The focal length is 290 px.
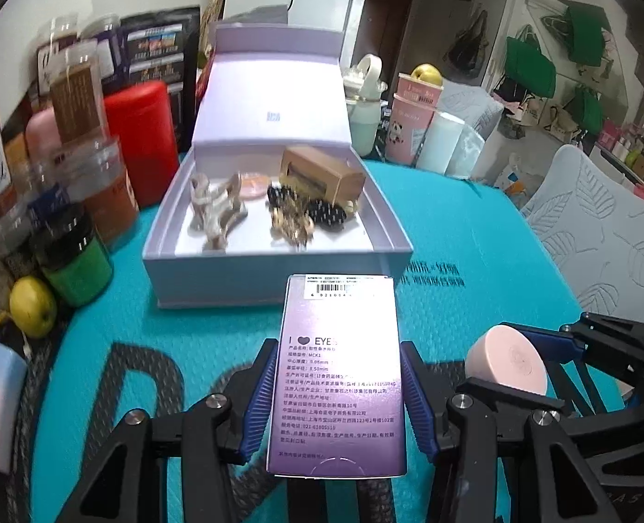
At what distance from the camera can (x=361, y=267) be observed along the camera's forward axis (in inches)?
9.14

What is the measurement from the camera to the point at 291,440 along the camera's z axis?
0.087 meters

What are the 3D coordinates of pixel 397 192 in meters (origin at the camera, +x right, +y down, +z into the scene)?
(0.115, -0.107, 0.415)

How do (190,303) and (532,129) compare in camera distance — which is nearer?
(190,303)

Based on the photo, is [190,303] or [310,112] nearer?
[190,303]

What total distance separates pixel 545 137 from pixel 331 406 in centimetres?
249.8

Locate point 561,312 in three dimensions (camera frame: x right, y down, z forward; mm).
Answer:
(324, 66, 279)

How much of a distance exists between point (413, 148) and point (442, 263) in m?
0.282

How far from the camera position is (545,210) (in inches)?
18.35

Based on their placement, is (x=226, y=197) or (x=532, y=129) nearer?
(x=226, y=197)

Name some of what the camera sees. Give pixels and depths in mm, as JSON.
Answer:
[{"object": "open lilac gift box", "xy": [208, 279], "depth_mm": 209}, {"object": "small kraft carton", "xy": [324, 177], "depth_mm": 303}]

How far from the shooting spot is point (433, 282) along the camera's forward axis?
0.948 ft

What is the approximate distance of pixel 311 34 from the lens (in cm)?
38.1

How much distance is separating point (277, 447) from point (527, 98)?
2260mm

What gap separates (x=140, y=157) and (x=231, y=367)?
0.862ft

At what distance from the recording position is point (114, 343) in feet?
0.611

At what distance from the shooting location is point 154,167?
0.966 ft

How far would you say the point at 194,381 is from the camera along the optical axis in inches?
7.11
